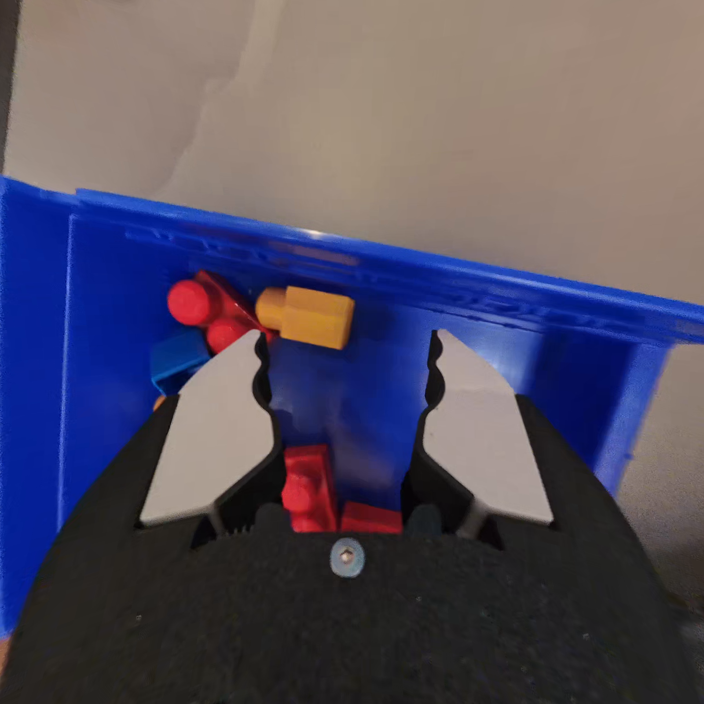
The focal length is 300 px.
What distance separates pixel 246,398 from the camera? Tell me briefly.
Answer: Pixel 246,398 sits 87 millimetres from the camera.
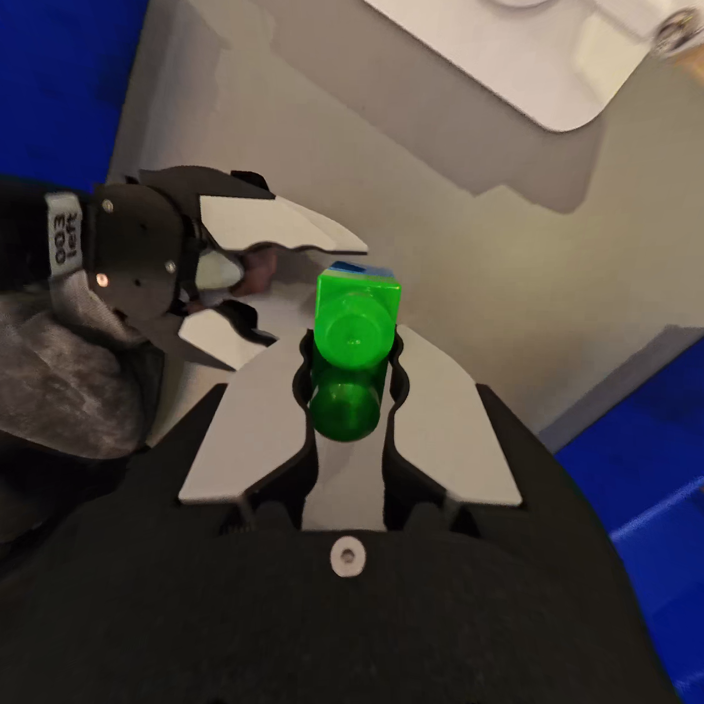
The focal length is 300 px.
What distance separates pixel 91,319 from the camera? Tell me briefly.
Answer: Pixel 91,319 sits 256 millimetres from the camera.
